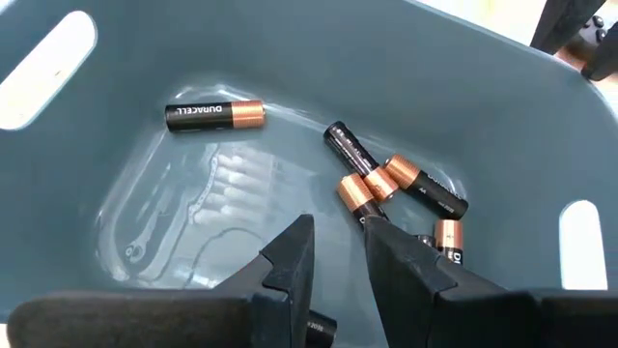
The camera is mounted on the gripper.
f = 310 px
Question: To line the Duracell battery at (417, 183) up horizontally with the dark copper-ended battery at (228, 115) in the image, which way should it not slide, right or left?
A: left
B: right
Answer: B: right

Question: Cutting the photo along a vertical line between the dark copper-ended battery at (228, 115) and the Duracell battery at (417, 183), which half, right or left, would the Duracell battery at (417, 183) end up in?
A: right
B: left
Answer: A: right

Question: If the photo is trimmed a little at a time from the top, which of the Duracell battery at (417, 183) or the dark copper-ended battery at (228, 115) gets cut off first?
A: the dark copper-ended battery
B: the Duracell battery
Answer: A: the dark copper-ended battery

